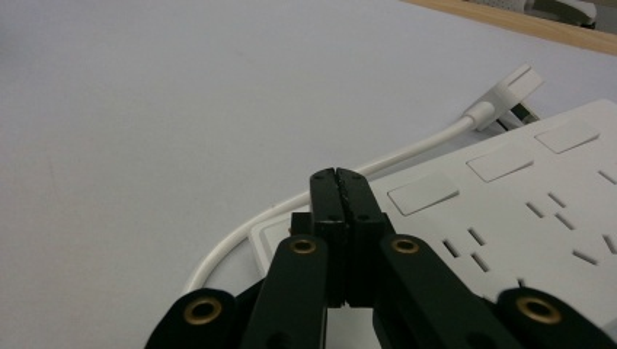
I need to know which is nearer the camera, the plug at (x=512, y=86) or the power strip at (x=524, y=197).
power strip
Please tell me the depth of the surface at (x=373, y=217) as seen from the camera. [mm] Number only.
77
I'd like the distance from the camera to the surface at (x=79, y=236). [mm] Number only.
157
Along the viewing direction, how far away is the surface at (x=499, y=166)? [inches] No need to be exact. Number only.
6
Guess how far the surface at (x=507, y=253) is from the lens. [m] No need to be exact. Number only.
0.12
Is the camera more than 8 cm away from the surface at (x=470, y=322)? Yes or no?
no
